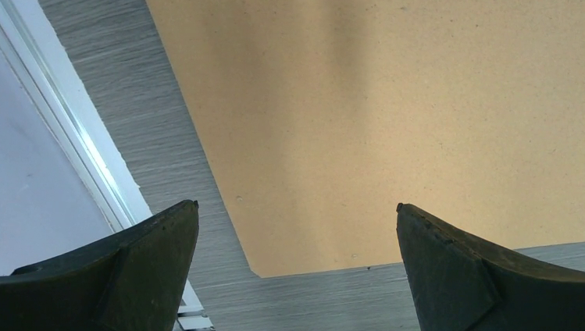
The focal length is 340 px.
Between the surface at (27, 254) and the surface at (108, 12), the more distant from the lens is the surface at (27, 254).
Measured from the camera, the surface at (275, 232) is 0.291m away.
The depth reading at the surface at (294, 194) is 0.270m.
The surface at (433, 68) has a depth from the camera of 0.214m.
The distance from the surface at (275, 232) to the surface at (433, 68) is 0.177m.
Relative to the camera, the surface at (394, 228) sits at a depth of 0.277m.
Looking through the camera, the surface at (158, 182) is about 0.278m away.
